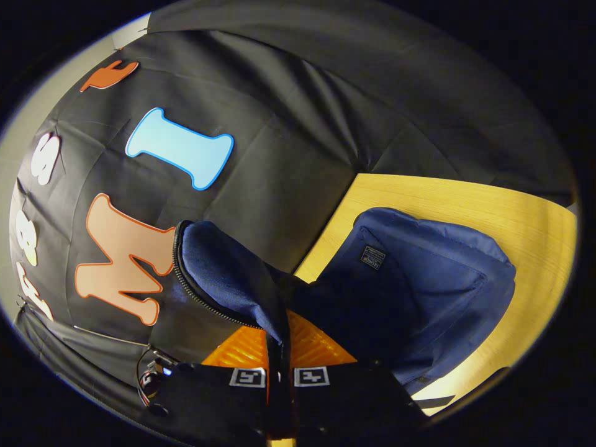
Relative to the camera, is the surface at column 428, row 182 farther off than the surface at column 375, row 190? Yes or no? Answer: No.
Tell me if the surface at column 159, row 130 is nearer to the camera than 100 mm. Yes or no? Answer: No.
Which has the larger distance to the camera, the surface at column 365, row 287 or the surface at column 147, row 158? Answer: I'd go with the surface at column 147, row 158.
